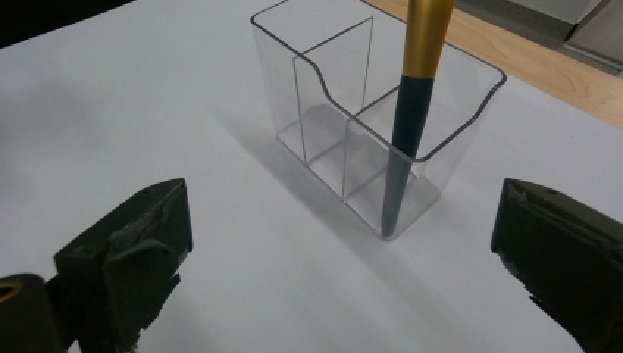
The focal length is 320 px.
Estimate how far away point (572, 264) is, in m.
0.066
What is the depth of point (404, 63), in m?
0.158
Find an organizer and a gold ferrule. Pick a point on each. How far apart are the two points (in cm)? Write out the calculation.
Organizer: pixel (329, 43), depth ≈ 17.6 cm
Gold ferrule: pixel (420, 49), depth ≈ 15.0 cm
Gap across the image ≈ 4.3 cm
Depth gap = 17.6 − 15.0 = 2.6 cm
Total distance = √(gap across the image² + depth gap²) = √(4.3² + 2.6²) = 5.0 cm
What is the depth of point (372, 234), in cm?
21.2
